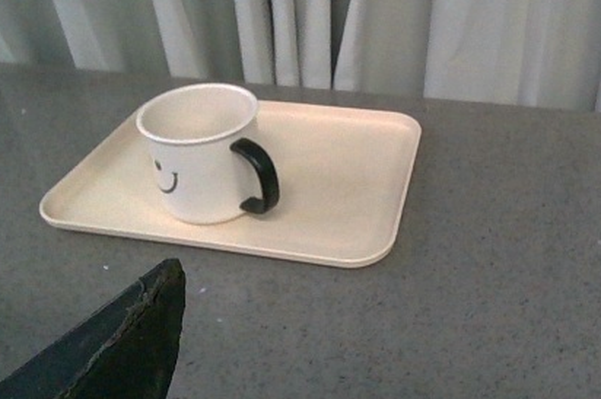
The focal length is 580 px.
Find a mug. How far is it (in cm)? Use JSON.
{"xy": [197, 127], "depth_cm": 50.2}
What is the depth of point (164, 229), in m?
0.477
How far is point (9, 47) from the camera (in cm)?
76.9
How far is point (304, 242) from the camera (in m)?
0.463
